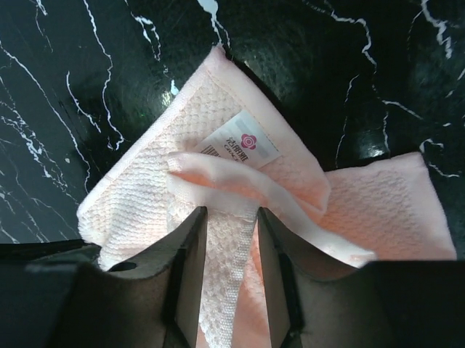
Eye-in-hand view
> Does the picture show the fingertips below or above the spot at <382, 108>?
Below.
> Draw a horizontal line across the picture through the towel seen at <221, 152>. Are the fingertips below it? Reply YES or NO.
YES.
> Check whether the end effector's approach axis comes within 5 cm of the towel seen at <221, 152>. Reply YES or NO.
YES.
